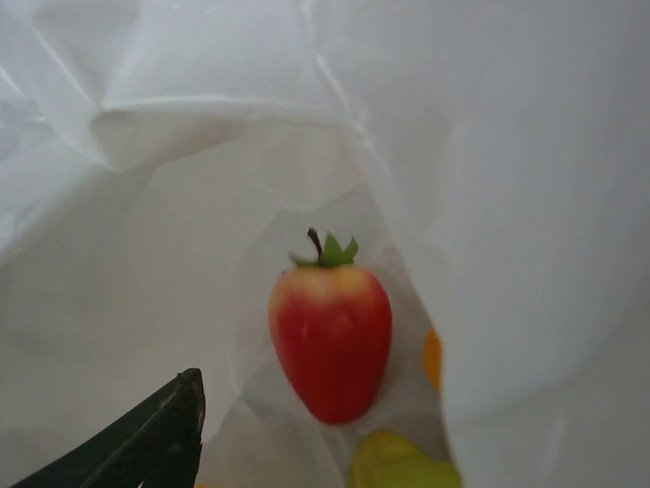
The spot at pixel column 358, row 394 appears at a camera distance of 6.7in.
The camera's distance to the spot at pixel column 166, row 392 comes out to 3.1in.
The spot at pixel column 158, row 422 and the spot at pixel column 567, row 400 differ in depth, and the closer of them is the spot at pixel column 158, row 422.
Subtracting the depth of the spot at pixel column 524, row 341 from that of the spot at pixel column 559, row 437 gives -4.1in.
